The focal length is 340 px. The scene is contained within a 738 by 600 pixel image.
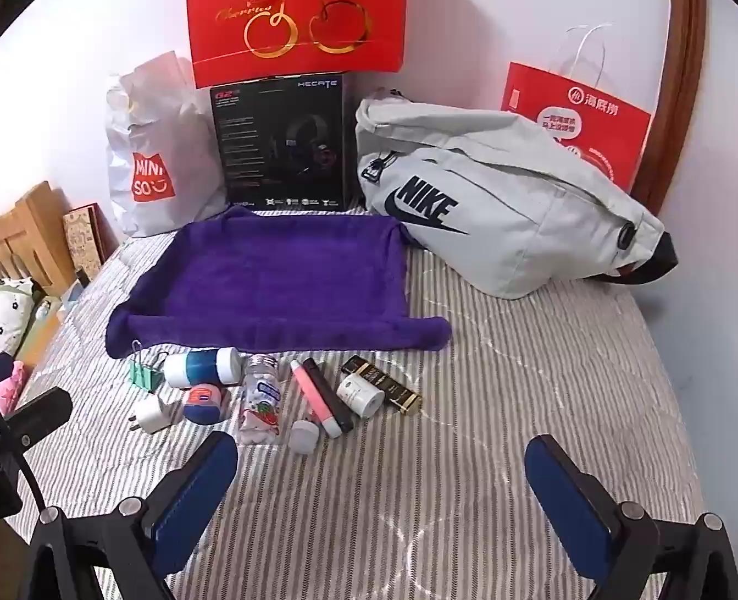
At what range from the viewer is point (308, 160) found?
0.494 meters

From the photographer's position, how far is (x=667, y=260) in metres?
0.303

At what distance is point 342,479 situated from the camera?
0.802 feet

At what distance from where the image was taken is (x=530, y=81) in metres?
0.366

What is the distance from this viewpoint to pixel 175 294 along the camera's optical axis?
40.8 cm

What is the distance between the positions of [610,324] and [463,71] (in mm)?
446

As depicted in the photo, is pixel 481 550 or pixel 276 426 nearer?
pixel 481 550

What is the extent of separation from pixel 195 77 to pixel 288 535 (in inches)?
23.70

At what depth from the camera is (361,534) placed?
21.1 cm

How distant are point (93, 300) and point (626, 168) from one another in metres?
0.884

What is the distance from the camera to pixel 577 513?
2.46 inches

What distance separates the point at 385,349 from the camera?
33.5 centimetres

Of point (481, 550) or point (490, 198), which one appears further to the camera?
point (490, 198)

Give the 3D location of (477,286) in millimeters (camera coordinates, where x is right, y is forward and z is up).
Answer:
(136, 410, 19)

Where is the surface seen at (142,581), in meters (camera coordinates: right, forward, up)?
(-0.045, 0.036, -0.051)

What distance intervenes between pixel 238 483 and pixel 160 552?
0.218 m

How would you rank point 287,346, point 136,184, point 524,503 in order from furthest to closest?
point 136,184, point 287,346, point 524,503

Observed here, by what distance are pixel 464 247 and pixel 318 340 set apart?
0.669 ft

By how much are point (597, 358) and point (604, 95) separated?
38.4cm

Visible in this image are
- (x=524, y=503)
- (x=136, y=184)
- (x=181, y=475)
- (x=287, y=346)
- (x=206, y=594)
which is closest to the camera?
(x=181, y=475)

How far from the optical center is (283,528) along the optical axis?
0.213 meters

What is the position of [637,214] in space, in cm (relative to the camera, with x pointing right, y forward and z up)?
(31.1, 29.6, 11.2)

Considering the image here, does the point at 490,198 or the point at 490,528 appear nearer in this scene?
the point at 490,528
